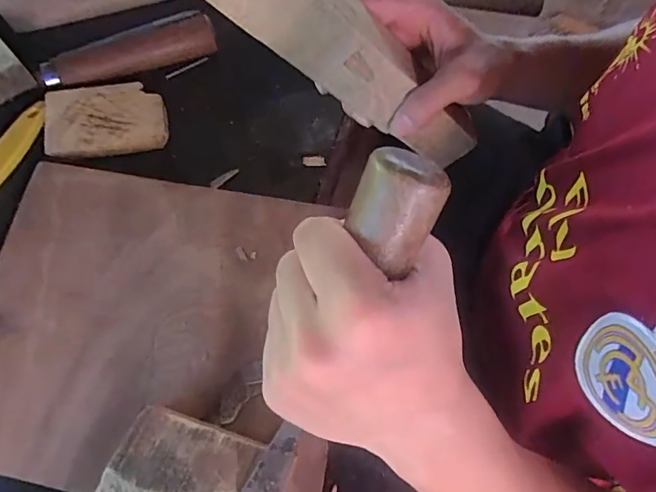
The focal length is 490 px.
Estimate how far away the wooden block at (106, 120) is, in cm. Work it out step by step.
Endpoints: (44, 129), (167, 114)
Physical span ~ 10.3 cm
Span in the image = sqrt((167 - 44)**2 + (129 - 114)**2) = 124 px
Depth = focal length * physical span / span in the image = 490 * 10.3 / 124 = 40.7 cm
